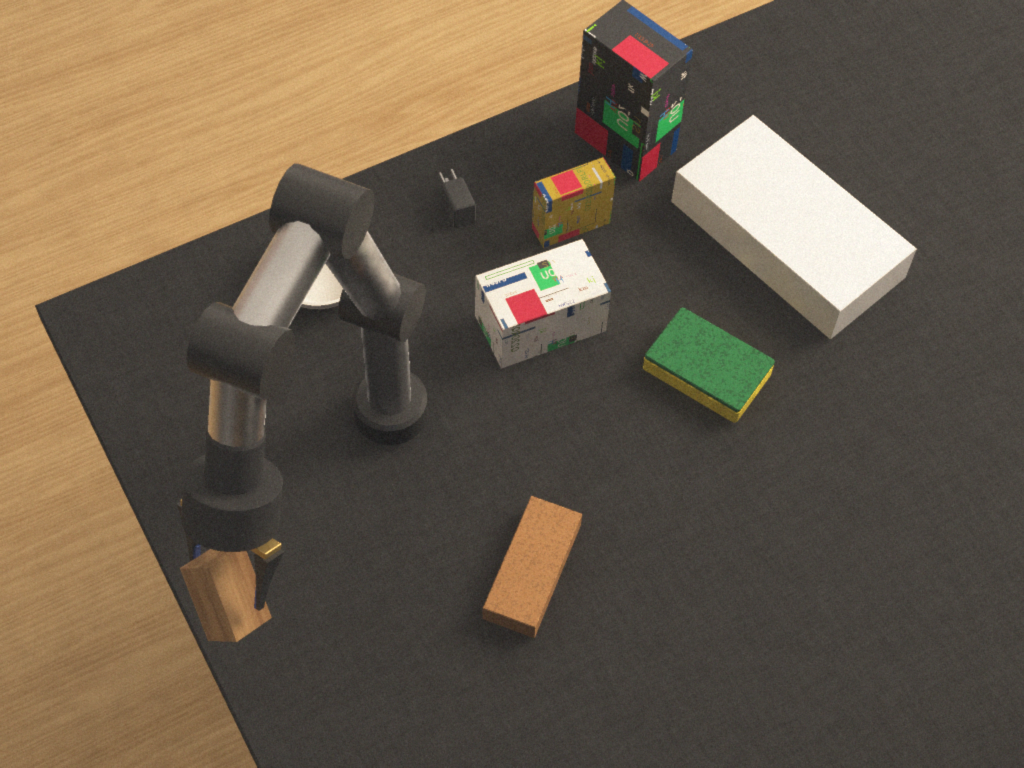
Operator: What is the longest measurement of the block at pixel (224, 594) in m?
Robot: 0.07
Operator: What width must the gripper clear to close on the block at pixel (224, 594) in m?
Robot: 0.05
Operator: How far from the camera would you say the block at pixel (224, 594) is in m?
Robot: 1.32
